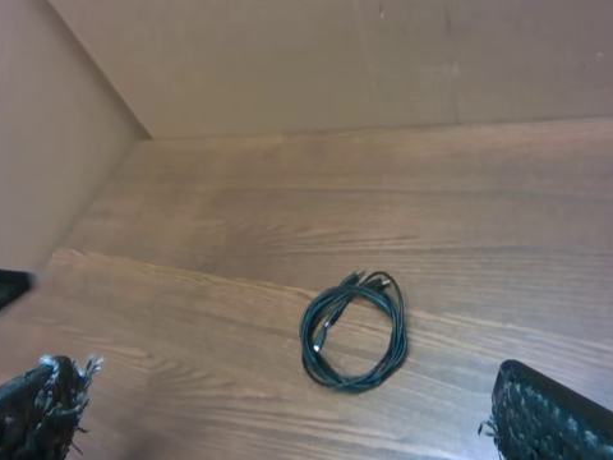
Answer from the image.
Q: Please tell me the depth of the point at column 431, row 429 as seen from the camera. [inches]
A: Close to 18.8 in.
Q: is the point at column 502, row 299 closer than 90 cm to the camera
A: Yes
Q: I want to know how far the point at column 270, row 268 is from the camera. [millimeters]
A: Estimated at 710 mm.
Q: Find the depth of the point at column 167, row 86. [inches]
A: 37.8 in or so.
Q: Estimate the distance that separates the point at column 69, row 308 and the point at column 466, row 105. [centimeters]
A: Just about 86.4 cm.
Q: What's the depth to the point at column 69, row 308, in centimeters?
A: The camera is 83.7 cm from the point at column 69, row 308.
